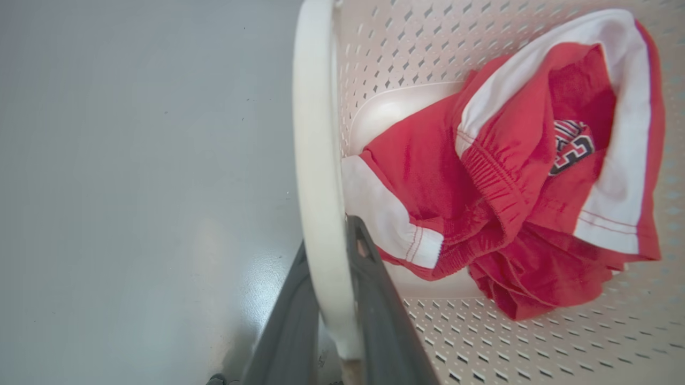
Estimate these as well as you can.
Which one's nearer, point <561, 244> or the floor seen at <134, 187>?
Point <561, 244>

How far does the camera sit from point <580, 139>? Roughly is fine. Spell it out.
Fifteen centimetres

Can you tell how far point <143, 252> is from the camera? Roughly is fine. Spell it out.
Thirty-three centimetres

What depth would a depth sensor at the camera report for point <514, 217>? Roughly is fine. Spell it out.
Fourteen centimetres

Is the gap between the camera and point <562, 300> smaller than 40 centimetres? Write 1 for yes and 0 for no.
1

